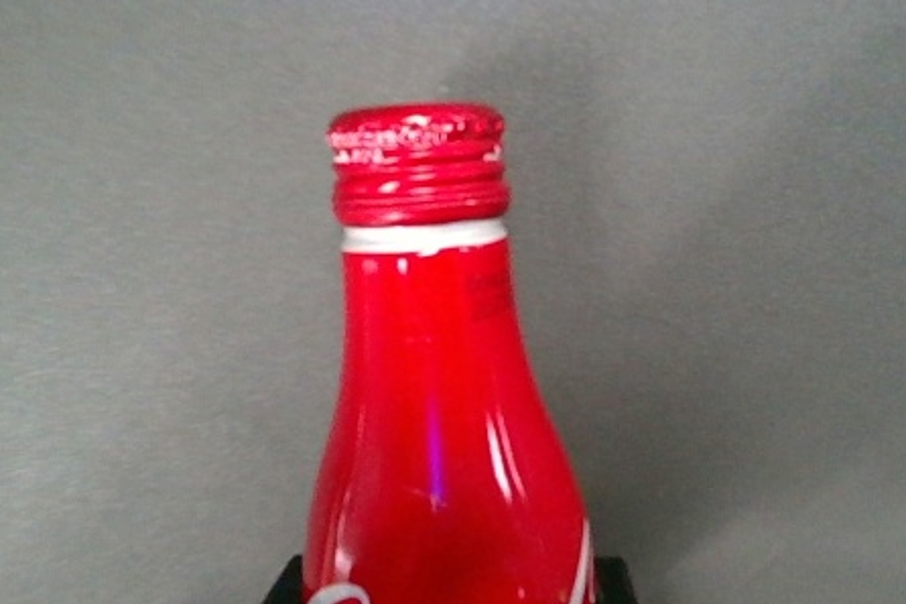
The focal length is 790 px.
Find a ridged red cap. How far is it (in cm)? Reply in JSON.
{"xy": [413, 163], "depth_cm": 10.9}
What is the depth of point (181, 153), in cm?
15.2
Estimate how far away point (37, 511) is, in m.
0.167
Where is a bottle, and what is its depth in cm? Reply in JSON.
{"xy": [449, 590], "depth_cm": 11.2}
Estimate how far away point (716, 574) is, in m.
0.172
